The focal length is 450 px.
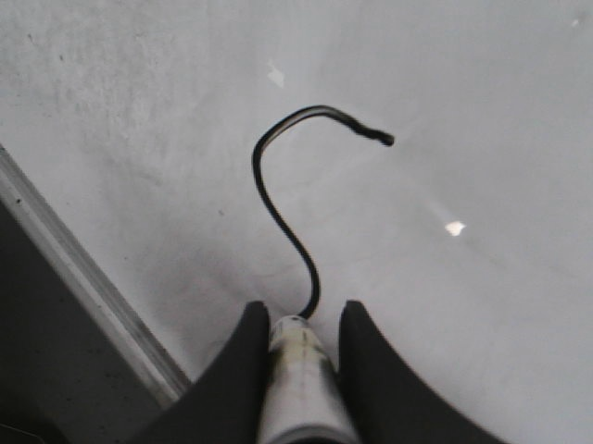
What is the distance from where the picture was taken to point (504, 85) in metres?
0.149

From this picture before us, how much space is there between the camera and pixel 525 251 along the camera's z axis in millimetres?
149

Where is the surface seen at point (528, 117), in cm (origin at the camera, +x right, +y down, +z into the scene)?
(7.3, -3.0, 14.7)

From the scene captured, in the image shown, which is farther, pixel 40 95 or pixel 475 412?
pixel 40 95

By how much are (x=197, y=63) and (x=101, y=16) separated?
59mm

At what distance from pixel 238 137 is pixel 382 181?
0.208 feet

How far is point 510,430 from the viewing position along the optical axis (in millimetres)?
155

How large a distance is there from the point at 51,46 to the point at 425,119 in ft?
0.612

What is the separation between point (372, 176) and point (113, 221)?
12.7 cm

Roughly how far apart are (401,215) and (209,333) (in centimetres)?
10.0

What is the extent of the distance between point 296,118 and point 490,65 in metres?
0.071

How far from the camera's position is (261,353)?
91 mm

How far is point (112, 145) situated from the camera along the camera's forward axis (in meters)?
0.215

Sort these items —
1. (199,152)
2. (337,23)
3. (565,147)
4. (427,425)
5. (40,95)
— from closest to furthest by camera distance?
(427,425)
(565,147)
(337,23)
(199,152)
(40,95)

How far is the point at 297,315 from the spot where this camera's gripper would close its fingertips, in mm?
67

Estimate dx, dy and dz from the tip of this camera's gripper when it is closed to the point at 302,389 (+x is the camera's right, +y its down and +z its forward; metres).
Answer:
(0.000, -0.001, -0.037)

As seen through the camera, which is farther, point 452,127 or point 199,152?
point 199,152

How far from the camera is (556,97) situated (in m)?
0.143

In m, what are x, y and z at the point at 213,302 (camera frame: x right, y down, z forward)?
(-0.038, 0.040, 0.199)

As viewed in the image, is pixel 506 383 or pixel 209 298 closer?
pixel 506 383

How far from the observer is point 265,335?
0.099 m

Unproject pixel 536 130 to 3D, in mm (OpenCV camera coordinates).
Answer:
(76, -26, 146)

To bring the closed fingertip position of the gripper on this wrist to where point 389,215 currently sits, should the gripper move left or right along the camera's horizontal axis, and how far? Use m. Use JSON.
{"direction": "right", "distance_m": 0.032}

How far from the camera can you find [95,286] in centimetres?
21.9

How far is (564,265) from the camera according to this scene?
145 millimetres

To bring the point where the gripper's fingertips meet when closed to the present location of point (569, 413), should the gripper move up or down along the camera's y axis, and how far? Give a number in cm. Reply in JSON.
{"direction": "down", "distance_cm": 3.3}

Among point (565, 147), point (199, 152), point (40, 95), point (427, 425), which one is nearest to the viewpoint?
point (427, 425)
